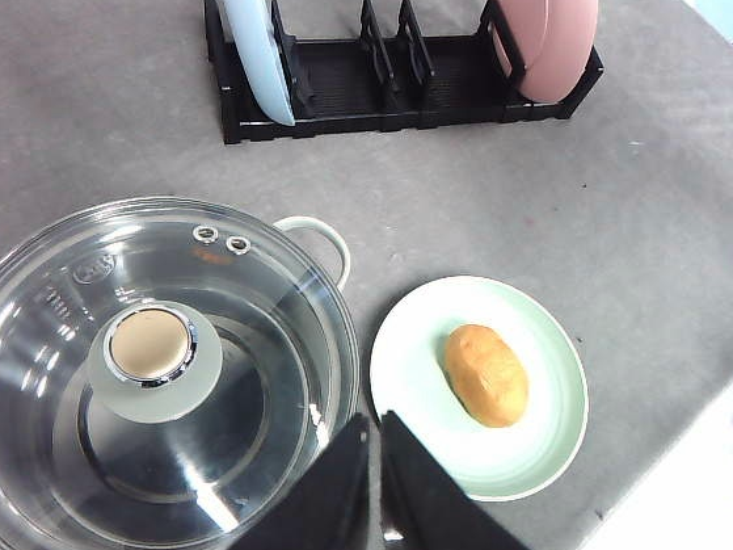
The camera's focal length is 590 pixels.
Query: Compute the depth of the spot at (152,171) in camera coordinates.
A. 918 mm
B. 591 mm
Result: B.
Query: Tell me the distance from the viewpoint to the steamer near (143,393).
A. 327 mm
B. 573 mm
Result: A.
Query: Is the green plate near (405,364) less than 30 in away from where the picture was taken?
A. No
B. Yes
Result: B.
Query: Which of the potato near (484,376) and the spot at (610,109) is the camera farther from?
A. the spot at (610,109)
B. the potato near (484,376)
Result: A.
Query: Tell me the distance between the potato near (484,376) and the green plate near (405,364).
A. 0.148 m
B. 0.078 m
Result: B.
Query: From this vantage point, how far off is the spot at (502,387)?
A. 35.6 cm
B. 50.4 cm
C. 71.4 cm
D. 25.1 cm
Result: B.
